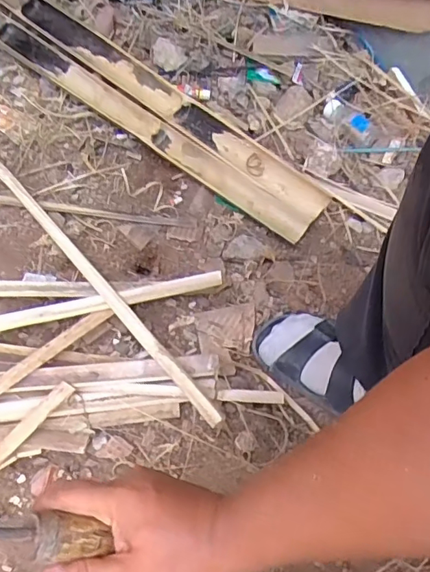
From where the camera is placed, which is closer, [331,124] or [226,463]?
[226,463]

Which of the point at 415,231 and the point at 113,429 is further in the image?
the point at 113,429

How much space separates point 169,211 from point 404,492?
595mm

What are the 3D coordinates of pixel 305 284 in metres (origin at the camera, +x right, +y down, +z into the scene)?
(0.128, -0.002, 0.722)

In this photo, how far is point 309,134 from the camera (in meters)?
0.856

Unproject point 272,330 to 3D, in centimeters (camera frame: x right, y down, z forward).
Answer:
(7.5, 5.9, 67.0)

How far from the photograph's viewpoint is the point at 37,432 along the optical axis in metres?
0.592

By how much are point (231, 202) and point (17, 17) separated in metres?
0.552

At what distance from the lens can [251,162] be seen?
0.814 metres

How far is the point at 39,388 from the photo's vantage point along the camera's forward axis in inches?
24.27

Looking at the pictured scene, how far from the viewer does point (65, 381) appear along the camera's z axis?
60.5 cm

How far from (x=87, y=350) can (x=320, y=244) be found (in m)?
0.380

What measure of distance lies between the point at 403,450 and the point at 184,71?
32.53 inches

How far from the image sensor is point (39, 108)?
2.905 feet

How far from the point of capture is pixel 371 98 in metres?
0.874

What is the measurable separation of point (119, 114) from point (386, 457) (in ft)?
2.389

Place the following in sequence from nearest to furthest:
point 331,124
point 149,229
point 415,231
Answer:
point 415,231 → point 149,229 → point 331,124

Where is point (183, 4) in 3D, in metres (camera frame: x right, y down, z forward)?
(-0.060, -0.540, 0.981)

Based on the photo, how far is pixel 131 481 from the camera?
0.345m

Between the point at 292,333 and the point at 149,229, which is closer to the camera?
the point at 292,333

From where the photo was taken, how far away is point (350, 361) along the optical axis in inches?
21.40

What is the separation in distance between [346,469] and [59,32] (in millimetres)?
926

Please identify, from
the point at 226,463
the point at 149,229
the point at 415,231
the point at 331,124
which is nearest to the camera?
the point at 415,231
